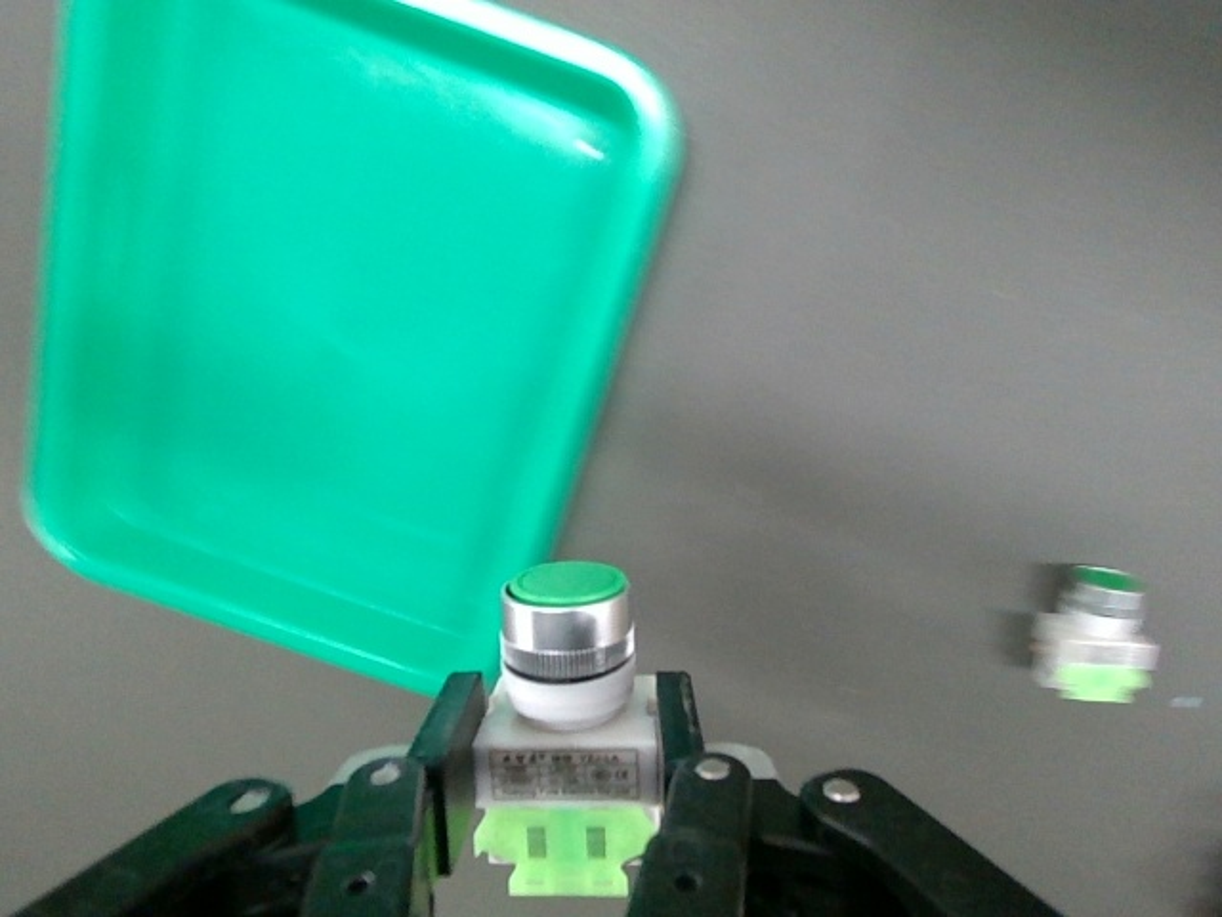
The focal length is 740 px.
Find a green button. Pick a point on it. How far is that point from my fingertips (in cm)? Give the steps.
Where the fingertips would meet: at (570, 746), depth ≈ 16.4 cm
Green button: at (558, 583), depth ≈ 15.1 cm
Forward = object depth - fingertip depth = 15.1 - 16.4 = -1.3 cm
Right of the fingertips ≈ -0.2 cm
Down from the fingertips ≈ -3.8 cm
Total distance = √(forward² + right² + down²) = √((-1.3)² + (-0.2)² + (-3.8)²) = 4.0 cm
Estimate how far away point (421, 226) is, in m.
0.354
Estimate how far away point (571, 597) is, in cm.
14.3
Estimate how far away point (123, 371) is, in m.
0.388
